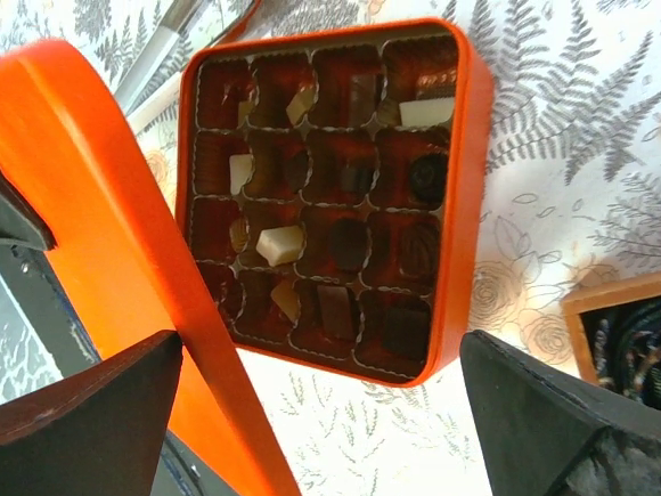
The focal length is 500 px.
To set a cup down as far from the lid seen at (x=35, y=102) as possible, which side of the image should it go on, right or left?

right

Which side of the gripper, from the camera's view, would a correct description put the lid on, right or left?

left

